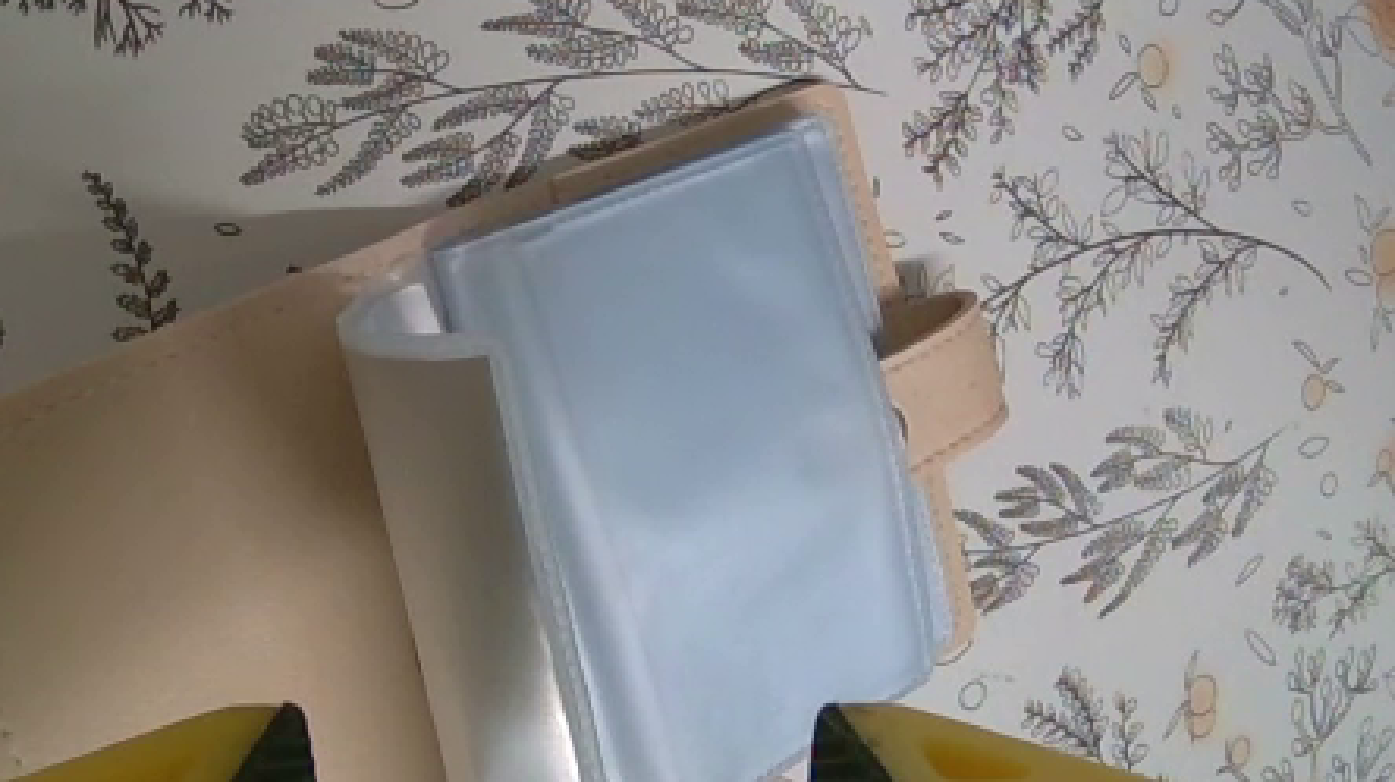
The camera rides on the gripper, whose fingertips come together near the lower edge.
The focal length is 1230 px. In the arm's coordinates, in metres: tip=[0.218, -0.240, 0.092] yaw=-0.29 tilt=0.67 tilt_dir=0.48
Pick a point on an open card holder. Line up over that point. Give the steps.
Open card holder: pixel (89, 535)
Where the gripper would land: (316, 605)
Error right in the picture ≈ -0.026 m
Error up in the picture ≈ 0.011 m
Picture right, in the arm's axes = (cos(yaw), sin(yaw)) = (cos(-0.29), sin(-0.29)) = (0.958, -0.286)
Picture up, in the arm's axes = (-sin(yaw), cos(yaw)) = (0.286, 0.958)
Move = error right · picture right + error up · picture up = -0.026 · (0.958, -0.286) + 0.011 · (0.286, 0.958) = (-0.022, 0.018) m
Goal = tip + move = (0.218, -0.240) + (-0.022, 0.018) = (0.196, -0.222) m
Distance to move = √((-0.022)² + 0.018²) = 0.028 m
Lined up to begin with (within 0.02 m)? 0.028 ≥ 0.02, so no
